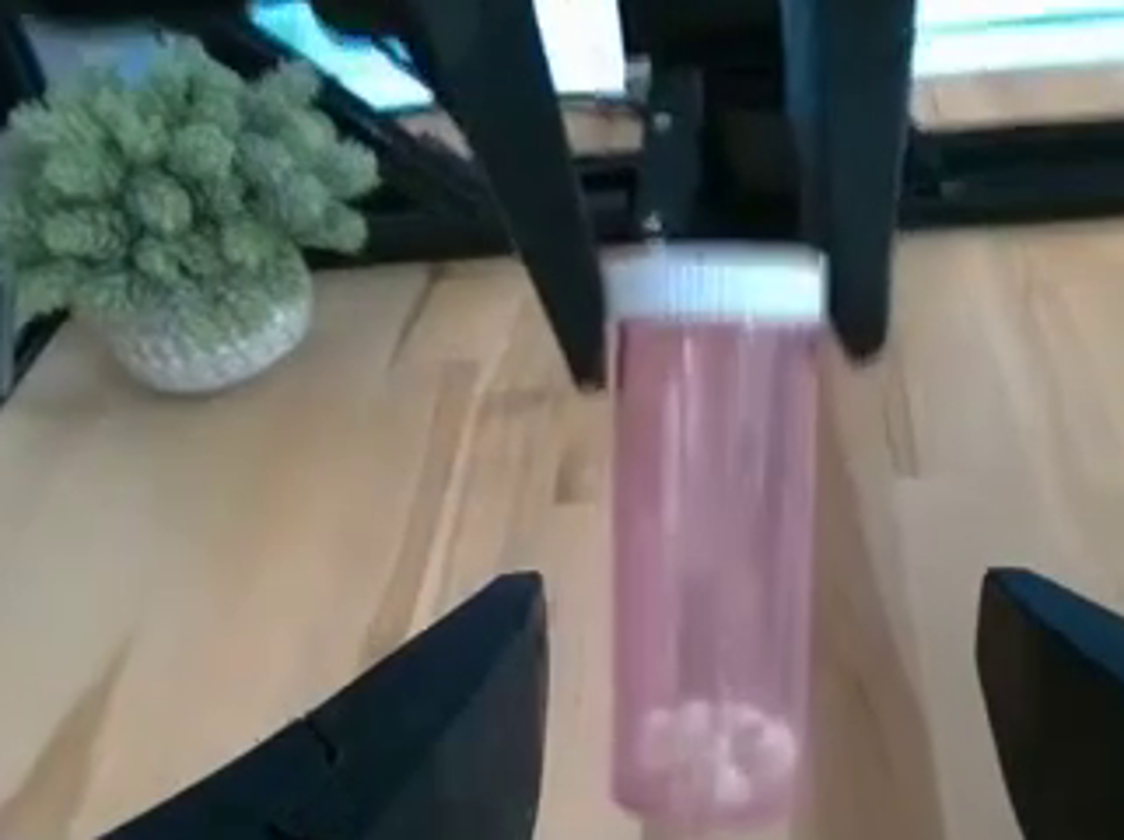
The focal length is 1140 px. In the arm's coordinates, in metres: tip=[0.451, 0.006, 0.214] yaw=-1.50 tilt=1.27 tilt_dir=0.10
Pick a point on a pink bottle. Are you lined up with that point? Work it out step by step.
Pink bottle: pixel (716, 579)
Spot straight below the gripper: (788, 778)
Offset right in the image ~ -0.007 m
Offset up in the image ~ 0.018 m
Image right, in the arm's axes = (cos(yaw), sin(yaw)) = (cos(-1.50), sin(-1.50)) = (0.071, -0.997)
Image up, in the arm's axes = (-sin(yaw), cos(yaw)) = (0.997, 0.071)
Move = offset right * image right + offset up * image up = -0.007 * (0.071, -0.997) + 0.018 * (0.997, 0.071) = (0.017, 0.008) m
Target = tip + move = (0.451, 0.006) + (0.017, 0.008) = (0.468, 0.014) m
Length of the move = sqrt(0.017**2 + 0.008**2) = 0.019 m
Lined up (within 0.02 m)? 0.019 < 0.02, so yes
